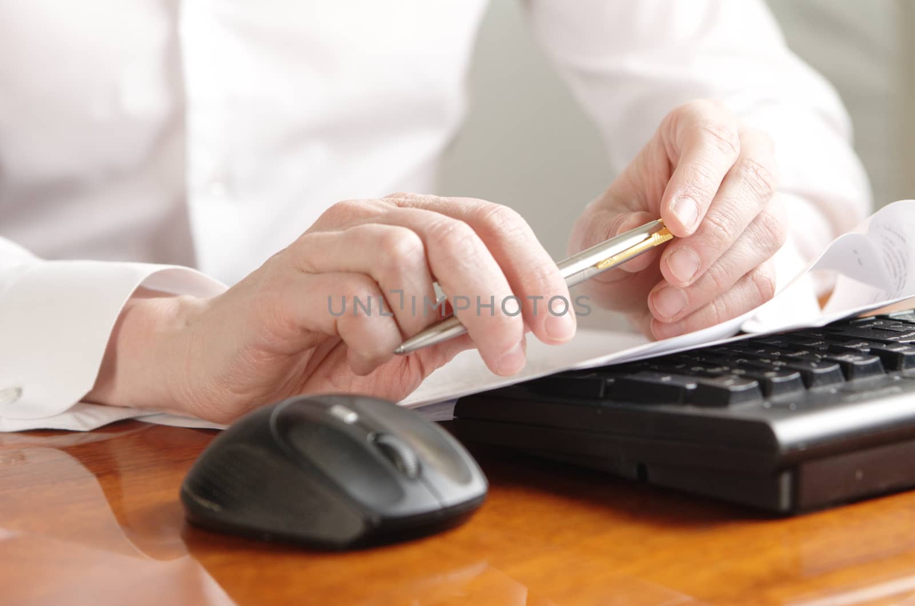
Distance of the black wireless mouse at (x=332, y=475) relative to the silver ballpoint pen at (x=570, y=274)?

16.4 cm

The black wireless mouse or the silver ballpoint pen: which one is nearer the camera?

the black wireless mouse

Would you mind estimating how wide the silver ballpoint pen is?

0.9 cm

